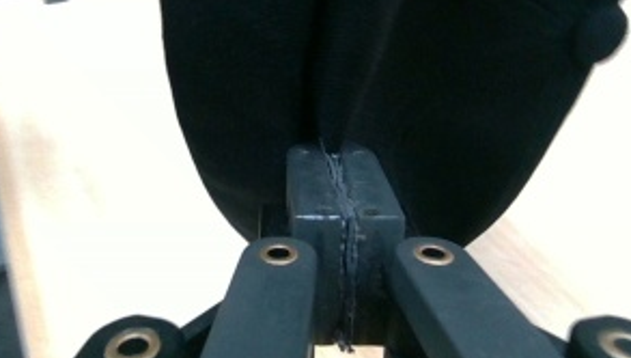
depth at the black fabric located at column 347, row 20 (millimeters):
86
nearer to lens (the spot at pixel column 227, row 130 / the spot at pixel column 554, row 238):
spot at pixel column 227, row 130
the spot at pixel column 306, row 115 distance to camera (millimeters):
102
